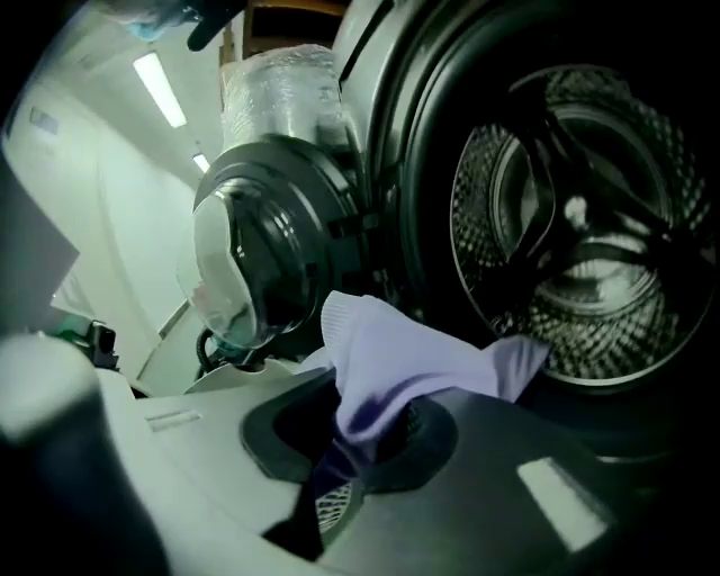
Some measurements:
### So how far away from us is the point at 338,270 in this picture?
The camera is separated from the point at 338,270 by 10.2 in.

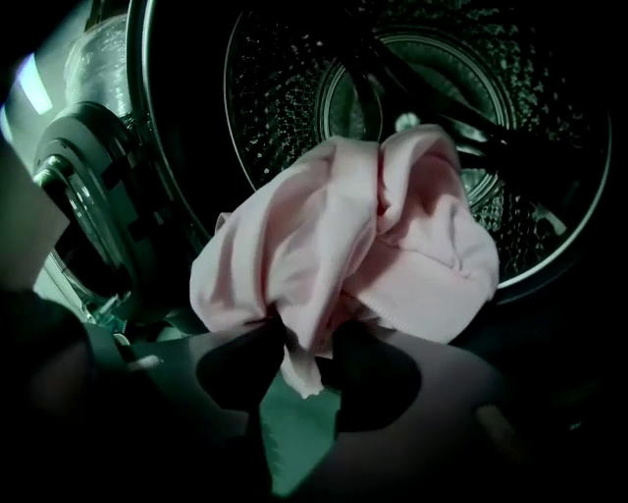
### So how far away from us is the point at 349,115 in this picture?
The camera is separated from the point at 349,115 by 12.6 in.

